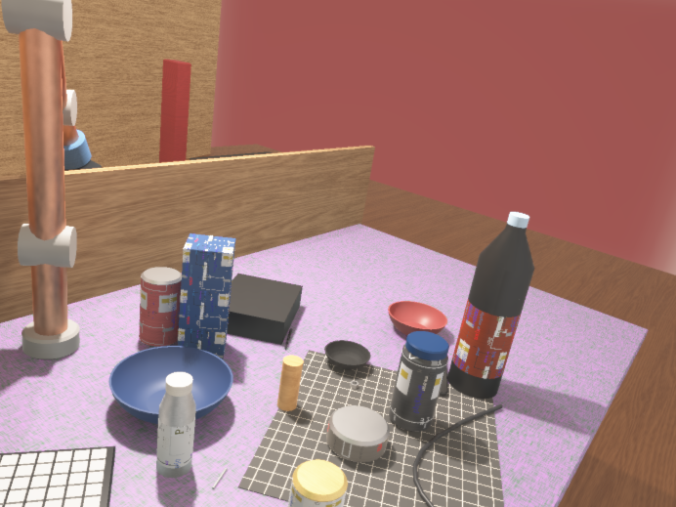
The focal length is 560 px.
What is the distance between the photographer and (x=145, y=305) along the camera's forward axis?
90.7 centimetres

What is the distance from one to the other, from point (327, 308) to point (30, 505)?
0.673 m

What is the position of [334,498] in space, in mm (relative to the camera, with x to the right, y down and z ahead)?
(-3, 225, 512)

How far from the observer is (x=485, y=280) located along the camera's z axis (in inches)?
34.58

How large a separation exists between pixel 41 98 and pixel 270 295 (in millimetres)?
517

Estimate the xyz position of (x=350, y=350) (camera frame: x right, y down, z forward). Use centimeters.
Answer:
(2.2, 17.3, 99.8)

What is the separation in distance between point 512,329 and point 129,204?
0.726 m

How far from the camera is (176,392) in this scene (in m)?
0.639

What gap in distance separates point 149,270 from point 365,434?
44.6cm

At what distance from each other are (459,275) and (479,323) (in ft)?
1.895

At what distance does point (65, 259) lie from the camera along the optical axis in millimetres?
813

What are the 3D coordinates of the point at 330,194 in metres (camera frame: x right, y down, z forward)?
(-0.020, -0.165, 1.580)

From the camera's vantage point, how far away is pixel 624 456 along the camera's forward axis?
85.09 inches

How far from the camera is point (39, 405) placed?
758 millimetres

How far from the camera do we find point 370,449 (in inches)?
29.08

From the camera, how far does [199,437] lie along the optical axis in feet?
2.458

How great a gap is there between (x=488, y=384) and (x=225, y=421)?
434mm

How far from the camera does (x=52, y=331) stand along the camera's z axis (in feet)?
2.808
